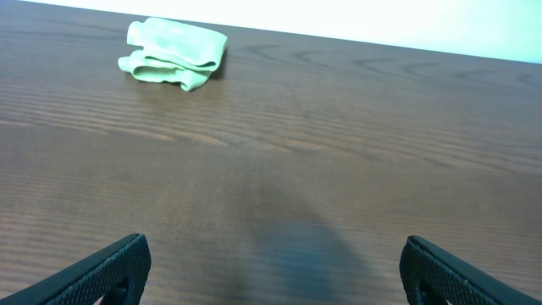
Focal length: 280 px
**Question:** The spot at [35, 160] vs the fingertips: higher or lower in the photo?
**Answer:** In the photo, the spot at [35, 160] appears higher than the fingertips.

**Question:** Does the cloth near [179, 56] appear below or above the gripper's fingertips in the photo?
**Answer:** In the photo, the cloth near [179, 56] is above the gripper's fingertips.

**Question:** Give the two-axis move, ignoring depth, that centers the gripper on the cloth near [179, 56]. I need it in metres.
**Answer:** 0.127m left and 0.026m up, roughly.

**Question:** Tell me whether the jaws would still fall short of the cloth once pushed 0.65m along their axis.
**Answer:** No.

